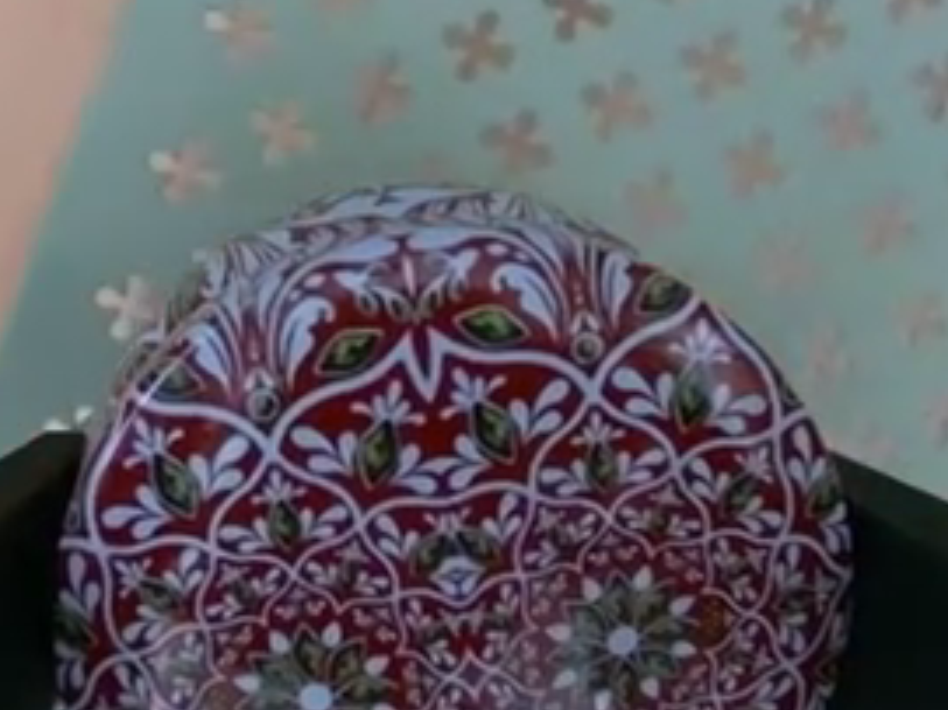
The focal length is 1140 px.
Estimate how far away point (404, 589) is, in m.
0.087
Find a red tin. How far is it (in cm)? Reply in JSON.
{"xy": [456, 547], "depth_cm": 8.7}
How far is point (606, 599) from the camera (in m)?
0.088
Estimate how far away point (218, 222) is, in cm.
13.2
